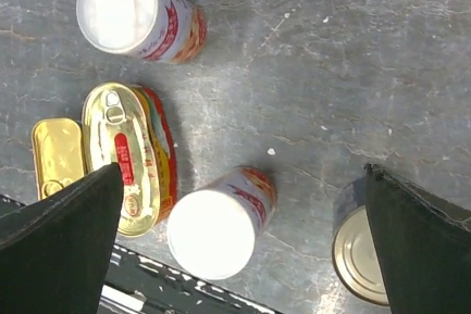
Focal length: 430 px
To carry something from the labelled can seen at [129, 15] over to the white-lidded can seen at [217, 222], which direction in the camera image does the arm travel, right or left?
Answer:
right
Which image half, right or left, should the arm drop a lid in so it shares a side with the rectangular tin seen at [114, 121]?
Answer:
left
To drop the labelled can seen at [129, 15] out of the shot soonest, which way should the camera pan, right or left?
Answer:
right
